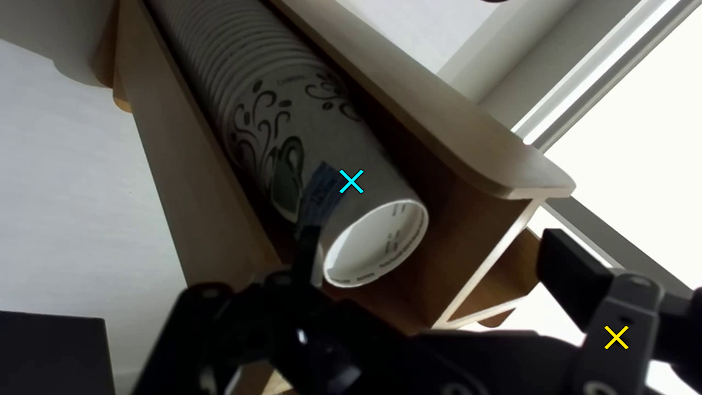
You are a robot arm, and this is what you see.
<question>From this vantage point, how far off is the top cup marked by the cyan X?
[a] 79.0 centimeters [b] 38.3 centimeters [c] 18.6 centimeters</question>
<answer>[c]</answer>
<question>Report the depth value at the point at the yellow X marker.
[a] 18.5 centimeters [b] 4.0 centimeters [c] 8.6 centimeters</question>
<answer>[c]</answer>
